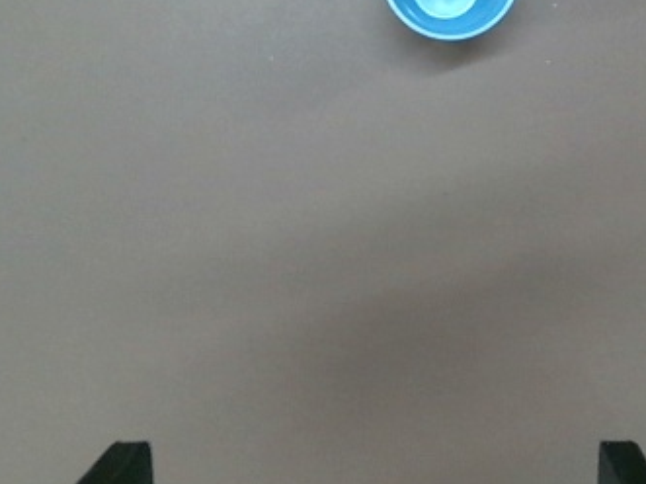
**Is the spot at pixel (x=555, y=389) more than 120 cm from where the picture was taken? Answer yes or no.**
no

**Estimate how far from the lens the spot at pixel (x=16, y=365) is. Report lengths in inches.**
It's 23.7 in away.

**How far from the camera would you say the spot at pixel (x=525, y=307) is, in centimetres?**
Depth: 55.4 cm.

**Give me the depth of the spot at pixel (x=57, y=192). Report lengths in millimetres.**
The depth is 566 mm.

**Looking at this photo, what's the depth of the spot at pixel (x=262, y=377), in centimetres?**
I'd say 58.7 cm.

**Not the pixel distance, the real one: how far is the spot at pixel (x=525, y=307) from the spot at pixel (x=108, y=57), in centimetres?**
They're about 34.7 cm apart.

